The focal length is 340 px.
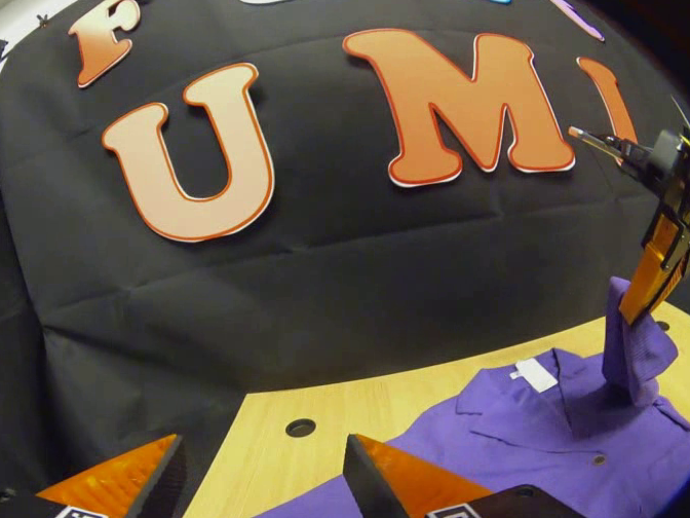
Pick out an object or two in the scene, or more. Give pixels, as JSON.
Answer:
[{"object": "garment", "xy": [558, 441]}, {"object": "lifted sleeve", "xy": [635, 353]}]

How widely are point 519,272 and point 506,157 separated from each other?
24.8cm

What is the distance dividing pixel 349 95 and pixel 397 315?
0.435 m

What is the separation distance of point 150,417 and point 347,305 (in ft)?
1.761

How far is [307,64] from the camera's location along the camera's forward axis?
1.436 ft

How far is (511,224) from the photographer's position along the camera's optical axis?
544 mm

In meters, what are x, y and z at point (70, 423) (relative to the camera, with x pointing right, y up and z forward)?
(-0.596, -0.413, 0.449)

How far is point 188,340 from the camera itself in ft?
1.903

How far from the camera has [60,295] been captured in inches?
20.18

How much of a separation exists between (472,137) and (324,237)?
1.035 feet

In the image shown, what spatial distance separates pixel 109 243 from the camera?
506 mm

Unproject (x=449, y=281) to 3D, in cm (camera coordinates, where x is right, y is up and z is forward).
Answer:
(19.3, -3.9, 58.1)

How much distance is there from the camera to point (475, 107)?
451 mm

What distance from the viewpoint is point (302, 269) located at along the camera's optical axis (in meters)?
0.554

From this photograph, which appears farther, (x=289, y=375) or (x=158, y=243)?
(x=289, y=375)

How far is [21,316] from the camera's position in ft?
1.454

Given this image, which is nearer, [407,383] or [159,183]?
[159,183]

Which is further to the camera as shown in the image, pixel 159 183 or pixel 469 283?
pixel 469 283
